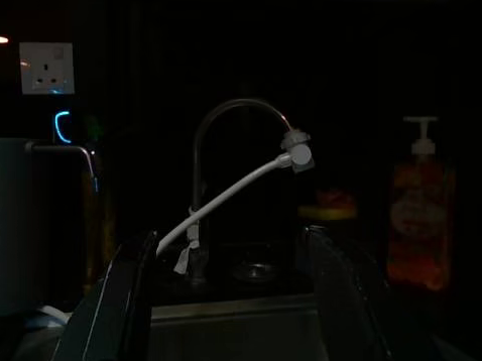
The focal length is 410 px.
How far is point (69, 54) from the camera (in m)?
0.672
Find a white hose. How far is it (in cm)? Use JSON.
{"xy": [282, 161], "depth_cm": 57.8}
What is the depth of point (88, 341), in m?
0.066
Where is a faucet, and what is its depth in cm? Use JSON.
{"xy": [199, 253], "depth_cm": 64.1}
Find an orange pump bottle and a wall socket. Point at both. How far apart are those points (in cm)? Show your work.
Orange pump bottle: at (418, 260), depth ≈ 63.9 cm
Wall socket: at (44, 62), depth ≈ 66.6 cm
Gap across the image ≈ 67.3 cm
Depth gap = 66.6 - 63.9 = 2.7 cm
Distance = √(gap across the image² + depth gap²) = √(67.3² + 2.7²) = 67.4 cm
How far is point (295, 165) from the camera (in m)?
0.578
